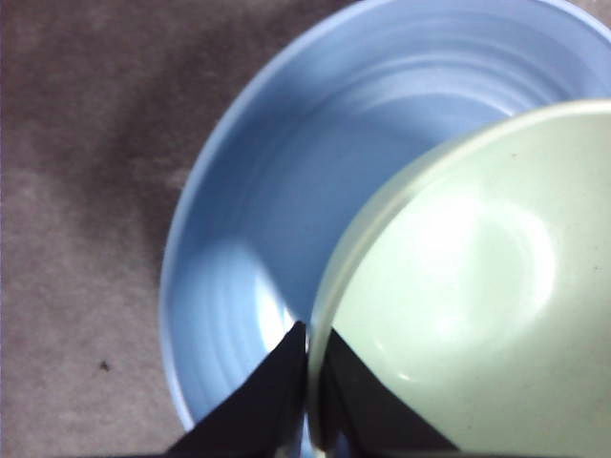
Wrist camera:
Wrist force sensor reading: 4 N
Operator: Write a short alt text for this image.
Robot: A robot gripper holds the rim of a pale green dish above a blue dish on a dark, mottled surface.
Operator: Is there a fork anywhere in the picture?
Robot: No, there is no fork in the picture.
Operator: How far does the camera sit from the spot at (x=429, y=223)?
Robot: Estimated at 15.9 cm.
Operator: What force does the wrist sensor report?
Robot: 4 N
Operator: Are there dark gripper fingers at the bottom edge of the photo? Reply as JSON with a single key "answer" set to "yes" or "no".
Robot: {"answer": "yes"}
